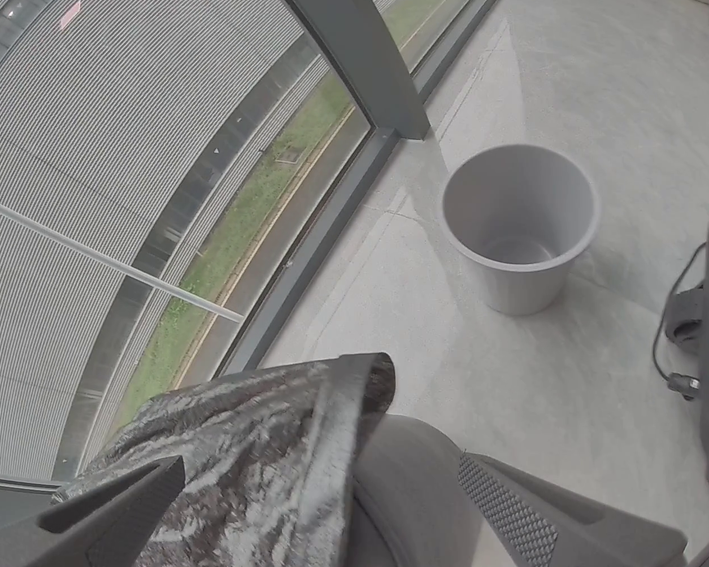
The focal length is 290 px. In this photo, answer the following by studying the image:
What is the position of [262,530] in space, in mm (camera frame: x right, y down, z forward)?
(-43, 124, 112)

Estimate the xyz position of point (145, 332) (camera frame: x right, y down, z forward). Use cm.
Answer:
(-48.7, 10.7, 57.5)

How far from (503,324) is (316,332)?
43.1 centimetres

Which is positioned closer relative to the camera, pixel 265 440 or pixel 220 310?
pixel 265 440

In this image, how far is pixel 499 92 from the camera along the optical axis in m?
0.782

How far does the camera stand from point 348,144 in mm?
852

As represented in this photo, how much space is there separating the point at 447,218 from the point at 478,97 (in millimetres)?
661

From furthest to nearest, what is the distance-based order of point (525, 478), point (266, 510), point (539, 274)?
point (539, 274)
point (266, 510)
point (525, 478)

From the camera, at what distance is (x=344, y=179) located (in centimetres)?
84.7

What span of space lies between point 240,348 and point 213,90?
2.125 ft

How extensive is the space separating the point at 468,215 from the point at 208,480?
0.510 metres

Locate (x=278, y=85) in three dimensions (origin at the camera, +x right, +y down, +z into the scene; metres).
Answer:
(-0.170, -0.484, 0.626)

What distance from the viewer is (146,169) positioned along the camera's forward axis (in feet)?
1.577

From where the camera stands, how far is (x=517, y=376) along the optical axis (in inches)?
19.22

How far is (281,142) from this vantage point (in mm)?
689

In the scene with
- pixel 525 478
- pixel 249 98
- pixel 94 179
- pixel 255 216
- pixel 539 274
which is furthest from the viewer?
pixel 255 216

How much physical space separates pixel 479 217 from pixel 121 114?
2.268ft

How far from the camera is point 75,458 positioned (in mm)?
476

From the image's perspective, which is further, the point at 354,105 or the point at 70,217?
the point at 354,105

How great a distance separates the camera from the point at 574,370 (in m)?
0.447

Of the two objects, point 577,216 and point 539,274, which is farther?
point 577,216

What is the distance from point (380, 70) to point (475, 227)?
478 millimetres

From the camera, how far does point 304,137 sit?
28.84 inches
